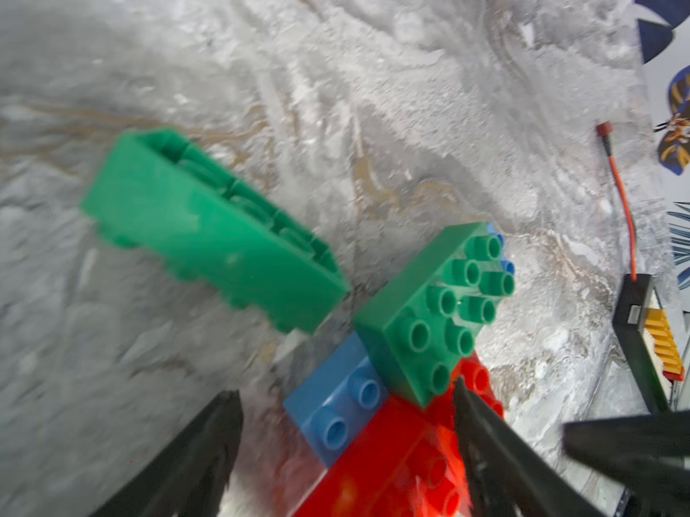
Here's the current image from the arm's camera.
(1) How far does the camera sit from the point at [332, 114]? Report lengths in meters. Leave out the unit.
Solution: 0.124
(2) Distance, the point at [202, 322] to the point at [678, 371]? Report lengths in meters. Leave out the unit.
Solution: 0.441
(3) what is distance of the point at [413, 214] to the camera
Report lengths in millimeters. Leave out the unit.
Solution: 147
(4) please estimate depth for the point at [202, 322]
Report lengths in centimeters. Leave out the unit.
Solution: 9.8
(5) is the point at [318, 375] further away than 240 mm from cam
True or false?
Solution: false
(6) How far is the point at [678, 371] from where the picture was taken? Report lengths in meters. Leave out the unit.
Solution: 0.295
